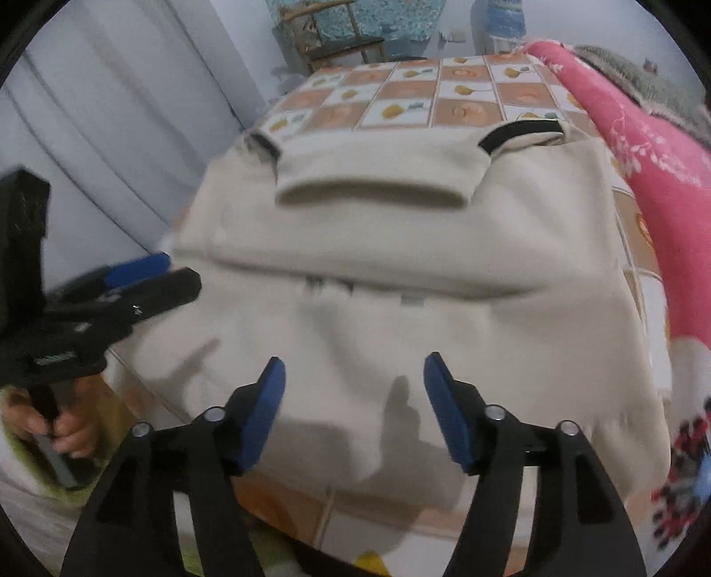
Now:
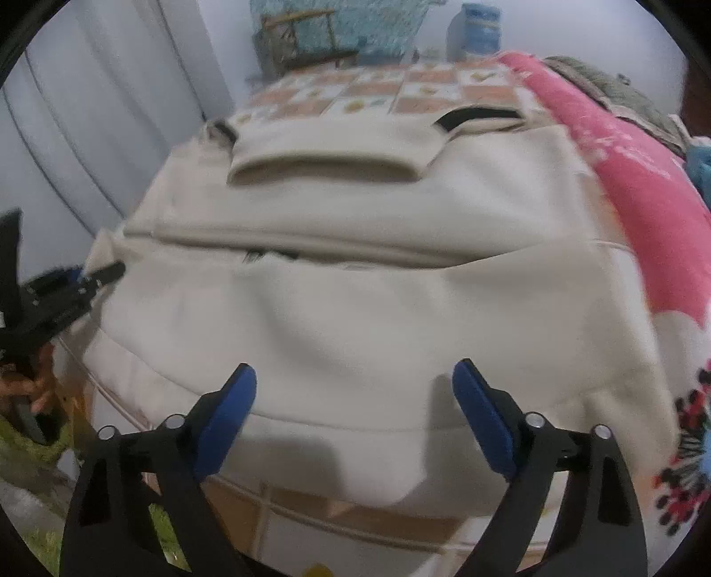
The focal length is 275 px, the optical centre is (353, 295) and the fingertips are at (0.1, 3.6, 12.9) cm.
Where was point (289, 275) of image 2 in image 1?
[347, 305]
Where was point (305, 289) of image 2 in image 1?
[362, 318]
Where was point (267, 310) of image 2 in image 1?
[330, 338]
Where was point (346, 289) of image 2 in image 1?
[400, 319]
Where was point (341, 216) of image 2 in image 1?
[394, 249]
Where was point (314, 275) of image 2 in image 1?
[370, 305]
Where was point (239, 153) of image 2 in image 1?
[285, 173]
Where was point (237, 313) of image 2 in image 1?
[302, 339]
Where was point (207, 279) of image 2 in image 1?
[269, 305]
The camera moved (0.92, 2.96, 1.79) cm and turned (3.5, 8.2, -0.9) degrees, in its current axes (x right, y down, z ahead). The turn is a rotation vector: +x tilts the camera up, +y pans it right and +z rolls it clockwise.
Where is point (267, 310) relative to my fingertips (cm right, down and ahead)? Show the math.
In image 1: (330, 338)
Lens distortion: small
With the camera's turn undone = (330, 338) rotated by (-3.5, -8.2, 0.9) degrees = (288, 356)
Disparity in y = 356 − 310 = 46 px
Pixels from centre = 356 − 295 = 61 px
Depth = (focal length × move down − pixels from centre × move ahead) / disparity = (275 × 2.96 − 61 × 1.79) / 46 = (814 − 109.19) / 46 = 704.81 / 46 = 15.3 cm
Right of the camera ≈ -5.0 cm
Down from the camera ≈ 0.9 cm
From the fingertips = (right, down, depth) − fingertips = (-5.0, 0.9, 15.3) − (0.1, 3.6, 12.9) = (-5.1, -2.7, 2.4) cm
Would closing now pinch that exact spot? no
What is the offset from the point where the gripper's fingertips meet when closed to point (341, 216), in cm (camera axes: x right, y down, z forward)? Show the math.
In image 1: (394, 249)
Lens distortion: small
With the camera's turn undone = (394, 249) rotated by (-3.5, -8.2, 0.9) degrees = (355, 267)
Disparity in y = 267 − 216 = 51 px
Pixels from centre = 267 − 295 = -28 px
Depth = (focal length × move down − pixels from centre × move ahead) / disparity = (275 × 2.96 − (-28) × 1.79) / 51 = (814 − (-50.12)) / 51 = 864.12 / 51 = 16.9 cm
Right of the camera = (x − centre x) × depth / focal length = (341 − 353) × 16.9 / 275 = -0.7 cm
Down from the camera = (y − centre y) × depth / focal length = (216 − 295) × 16.9 / 275 = -4.9 cm
From the fingertips = (right, down, depth) − fingertips = (-0.7, -4.9, 16.9) − (0.1, 3.6, 12.9) = (-0.8, -8.5, 4.0) cm
Would closing now pinch that exact spot? no
